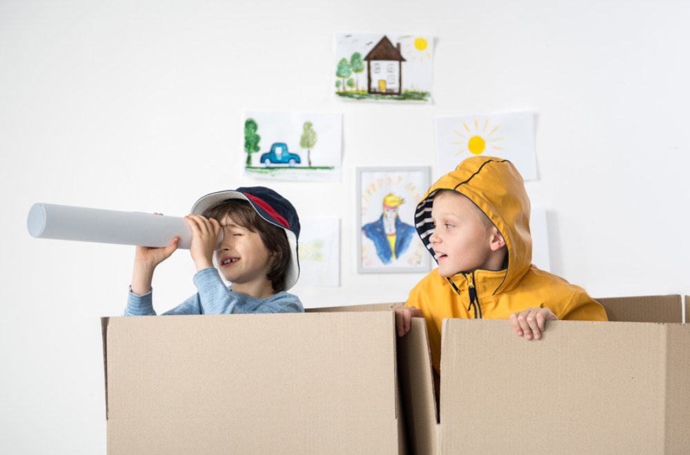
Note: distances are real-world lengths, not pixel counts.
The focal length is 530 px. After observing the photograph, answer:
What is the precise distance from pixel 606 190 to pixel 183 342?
150 cm

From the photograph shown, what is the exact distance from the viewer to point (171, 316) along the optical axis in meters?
0.66

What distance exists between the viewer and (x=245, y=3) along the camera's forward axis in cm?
169

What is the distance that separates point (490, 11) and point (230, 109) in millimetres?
902

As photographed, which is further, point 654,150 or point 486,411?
point 654,150

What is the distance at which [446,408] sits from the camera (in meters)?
0.63

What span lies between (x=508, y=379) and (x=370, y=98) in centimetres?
123

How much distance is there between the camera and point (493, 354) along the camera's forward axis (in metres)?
0.63

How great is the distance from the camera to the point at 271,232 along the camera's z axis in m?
1.15

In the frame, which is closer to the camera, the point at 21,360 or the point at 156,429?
the point at 156,429

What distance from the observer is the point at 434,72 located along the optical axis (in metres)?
1.71

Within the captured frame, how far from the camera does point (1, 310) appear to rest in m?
1.62

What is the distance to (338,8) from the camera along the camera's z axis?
1.70 m

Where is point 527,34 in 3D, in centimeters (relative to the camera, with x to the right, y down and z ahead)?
(59, -63, 172)

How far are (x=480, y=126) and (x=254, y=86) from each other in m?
0.74

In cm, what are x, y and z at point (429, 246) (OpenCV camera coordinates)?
(22, 5, 139)

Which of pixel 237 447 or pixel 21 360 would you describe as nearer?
pixel 237 447

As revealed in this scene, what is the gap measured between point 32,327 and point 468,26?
1.67 metres

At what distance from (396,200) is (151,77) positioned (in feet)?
2.86

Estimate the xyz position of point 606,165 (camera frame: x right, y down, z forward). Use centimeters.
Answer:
(84, -20, 171)

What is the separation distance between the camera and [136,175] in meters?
1.67
